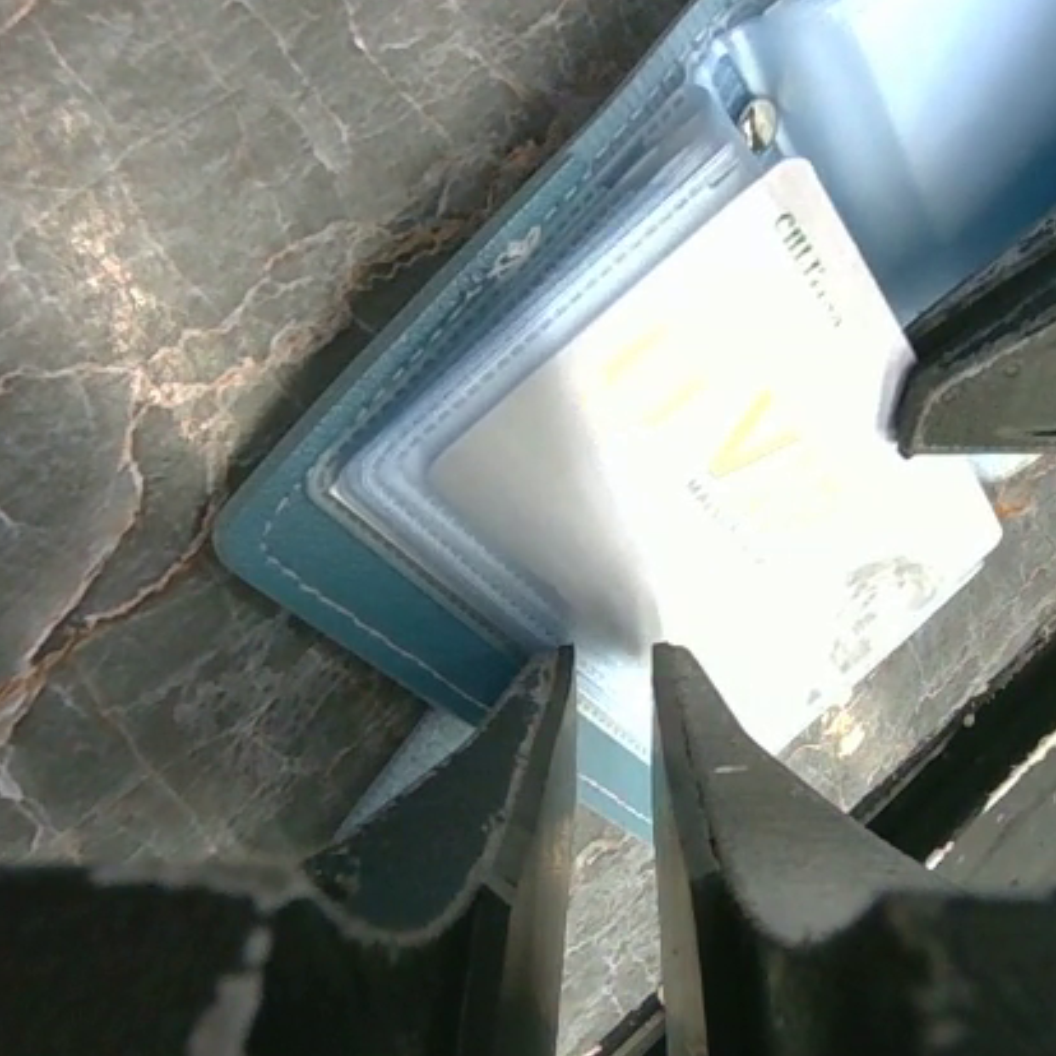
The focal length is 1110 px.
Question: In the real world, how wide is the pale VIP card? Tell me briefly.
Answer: It's about 57 millimeters across.

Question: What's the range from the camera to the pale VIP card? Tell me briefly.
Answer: 138 millimeters.

